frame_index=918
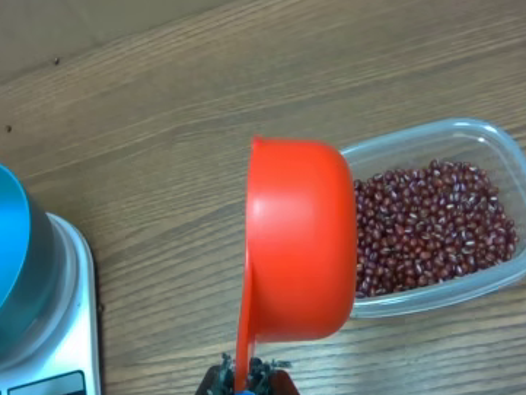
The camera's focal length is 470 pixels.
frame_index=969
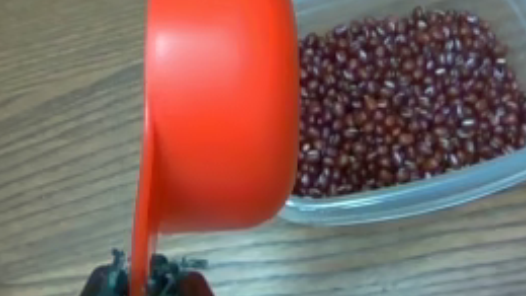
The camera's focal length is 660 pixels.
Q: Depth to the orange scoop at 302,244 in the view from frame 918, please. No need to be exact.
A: It's 9 cm away.
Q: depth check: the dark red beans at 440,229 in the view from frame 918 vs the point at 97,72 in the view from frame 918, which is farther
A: That would be the point at 97,72 in the view from frame 918.
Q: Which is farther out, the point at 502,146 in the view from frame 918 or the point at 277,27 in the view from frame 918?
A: Farther: the point at 277,27 in the view from frame 918
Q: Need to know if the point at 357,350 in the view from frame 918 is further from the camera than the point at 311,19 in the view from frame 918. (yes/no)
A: no
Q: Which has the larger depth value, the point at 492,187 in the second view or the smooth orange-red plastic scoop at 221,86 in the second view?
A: The point at 492,187 in the second view is more distant.
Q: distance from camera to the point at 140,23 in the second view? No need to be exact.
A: Roughly 43 cm from the viewpoint.
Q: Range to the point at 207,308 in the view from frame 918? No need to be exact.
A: The camera is 38 cm from the point at 207,308 in the view from frame 918.
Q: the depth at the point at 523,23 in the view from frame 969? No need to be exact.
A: 33 cm from the camera.
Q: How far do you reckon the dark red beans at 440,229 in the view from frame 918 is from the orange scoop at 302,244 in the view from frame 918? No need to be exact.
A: Approximately 26 cm.
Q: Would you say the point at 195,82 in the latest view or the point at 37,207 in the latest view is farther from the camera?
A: The point at 37,207 in the latest view.
